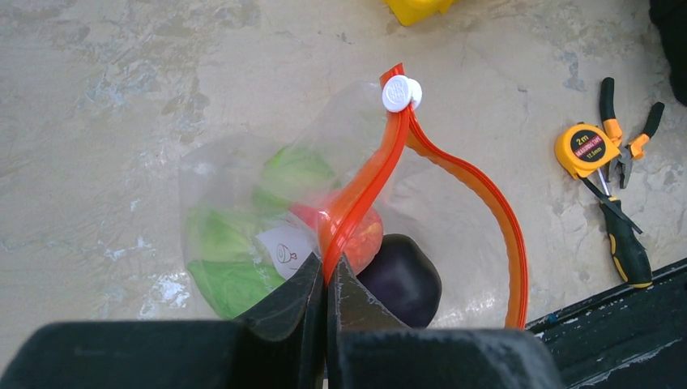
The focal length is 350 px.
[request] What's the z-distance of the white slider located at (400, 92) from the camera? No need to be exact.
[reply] 6 inches
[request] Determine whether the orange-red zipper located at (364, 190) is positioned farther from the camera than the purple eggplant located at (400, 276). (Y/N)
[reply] N
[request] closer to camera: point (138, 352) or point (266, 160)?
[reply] Point (138, 352)
